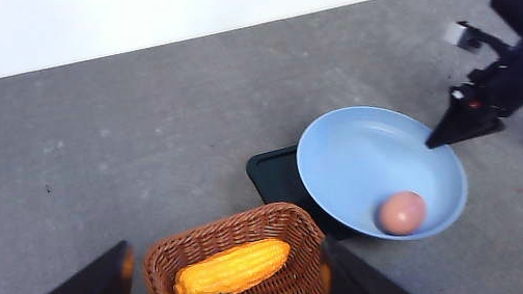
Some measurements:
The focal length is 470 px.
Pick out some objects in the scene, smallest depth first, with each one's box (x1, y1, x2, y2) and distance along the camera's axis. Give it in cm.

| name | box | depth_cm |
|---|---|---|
| pink round object | [379, 191, 426, 235] | 55.9 |
| light blue plate | [297, 107, 467, 240] | 66.0 |
| black plastic tray | [246, 145, 357, 240] | 66.1 |

